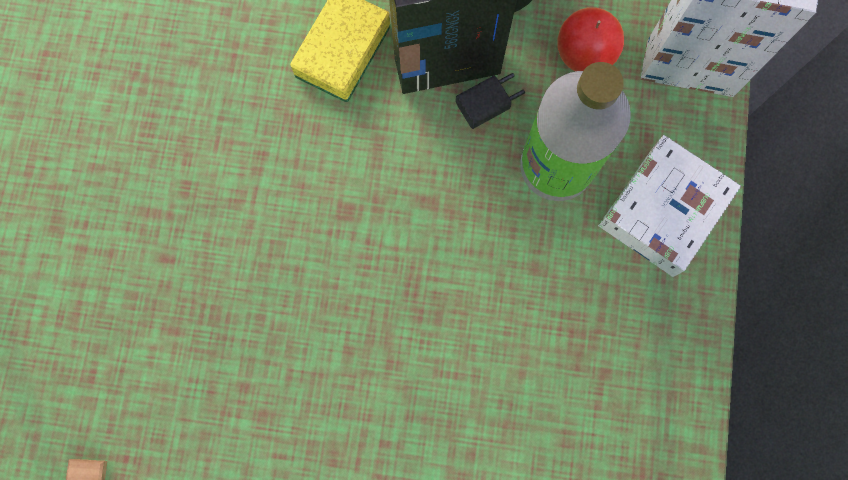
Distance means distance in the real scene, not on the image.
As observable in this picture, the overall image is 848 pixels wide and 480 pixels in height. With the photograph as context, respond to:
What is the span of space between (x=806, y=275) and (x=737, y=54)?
2.654 feet

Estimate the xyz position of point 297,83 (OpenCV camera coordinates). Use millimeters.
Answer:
(-120, -148, 758)

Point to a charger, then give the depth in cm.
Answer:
[485,100], 73.2 cm

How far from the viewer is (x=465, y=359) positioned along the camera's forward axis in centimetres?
70.4

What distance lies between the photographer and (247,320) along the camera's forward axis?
0.712 m

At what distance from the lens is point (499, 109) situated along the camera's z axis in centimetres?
73.3

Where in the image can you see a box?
(669,206)

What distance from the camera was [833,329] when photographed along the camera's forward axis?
4.053 feet

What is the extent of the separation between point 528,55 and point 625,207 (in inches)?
7.04

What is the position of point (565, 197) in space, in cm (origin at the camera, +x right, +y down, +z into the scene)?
(12.8, -3.8, 72.2)

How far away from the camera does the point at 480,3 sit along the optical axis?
24.14 inches

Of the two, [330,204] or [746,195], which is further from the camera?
[746,195]

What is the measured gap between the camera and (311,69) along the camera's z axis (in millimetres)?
730

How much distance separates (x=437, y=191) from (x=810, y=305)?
87.3cm

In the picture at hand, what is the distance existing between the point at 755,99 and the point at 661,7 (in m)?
1.097

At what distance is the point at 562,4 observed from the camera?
0.774 m

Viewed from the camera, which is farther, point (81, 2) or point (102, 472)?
point (81, 2)

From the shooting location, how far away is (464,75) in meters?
0.742

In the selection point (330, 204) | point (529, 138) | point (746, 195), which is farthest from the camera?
point (746, 195)
